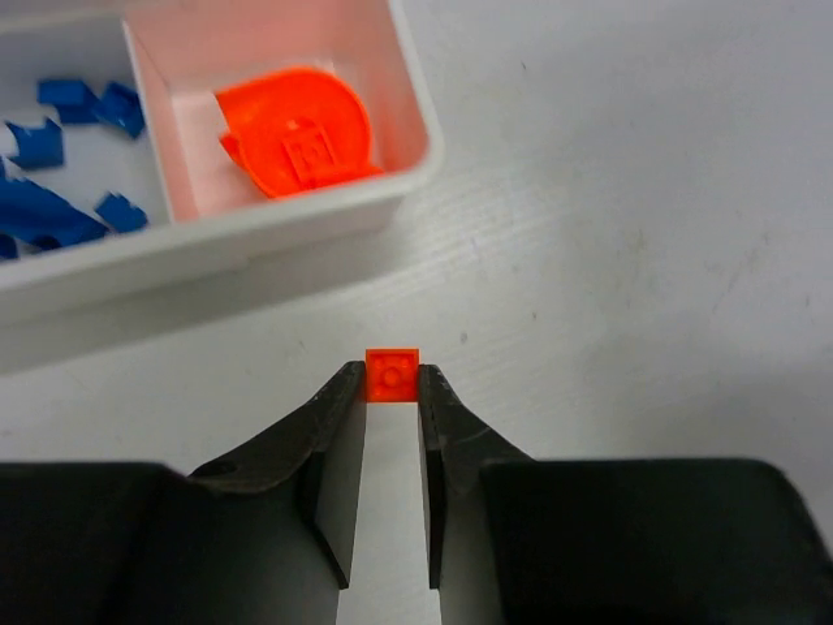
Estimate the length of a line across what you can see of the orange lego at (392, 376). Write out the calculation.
Actual span ≈ 1.5 cm
Edges: (392, 349), (392, 401)
Span in pixels = 401 - 349 = 52 px
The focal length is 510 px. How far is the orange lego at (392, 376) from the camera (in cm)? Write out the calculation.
Distance = focal length · actual span / span in pixels = 510 · 1.5 / 52 = 14.7 cm
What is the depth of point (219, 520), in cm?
4.3
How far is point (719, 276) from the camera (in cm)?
23.4
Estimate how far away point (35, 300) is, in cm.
17.0
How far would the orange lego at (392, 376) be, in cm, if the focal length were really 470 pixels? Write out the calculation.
Distance = focal length · actual span / span in pixels = 470 · 1.5 / 52 = 13.6 cm
